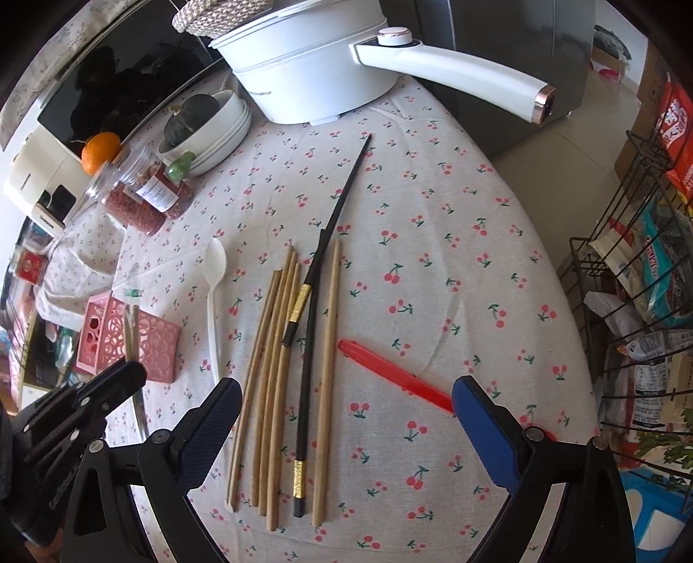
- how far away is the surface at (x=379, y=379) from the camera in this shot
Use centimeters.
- 18.4 centimeters
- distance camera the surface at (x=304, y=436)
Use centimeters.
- 18.1 centimeters
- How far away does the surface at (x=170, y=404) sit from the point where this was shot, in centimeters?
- 22.9 centimeters
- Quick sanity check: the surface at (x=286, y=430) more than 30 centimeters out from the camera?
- no
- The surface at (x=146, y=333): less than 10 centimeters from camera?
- no
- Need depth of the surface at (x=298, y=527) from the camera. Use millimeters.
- 157 millimeters
